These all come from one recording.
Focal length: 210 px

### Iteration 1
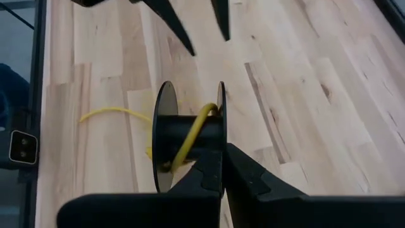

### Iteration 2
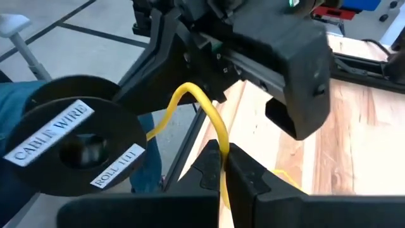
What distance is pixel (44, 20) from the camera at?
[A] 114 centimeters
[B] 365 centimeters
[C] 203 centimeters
C

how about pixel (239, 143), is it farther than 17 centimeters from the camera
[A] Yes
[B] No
A

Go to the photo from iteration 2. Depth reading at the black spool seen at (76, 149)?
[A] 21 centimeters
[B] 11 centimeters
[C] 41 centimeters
B

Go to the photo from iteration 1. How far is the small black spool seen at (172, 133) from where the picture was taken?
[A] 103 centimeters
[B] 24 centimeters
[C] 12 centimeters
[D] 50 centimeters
C

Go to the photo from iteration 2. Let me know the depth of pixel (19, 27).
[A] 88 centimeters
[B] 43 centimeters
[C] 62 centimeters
C

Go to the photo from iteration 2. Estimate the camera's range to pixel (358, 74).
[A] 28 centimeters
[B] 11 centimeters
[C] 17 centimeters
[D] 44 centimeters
D

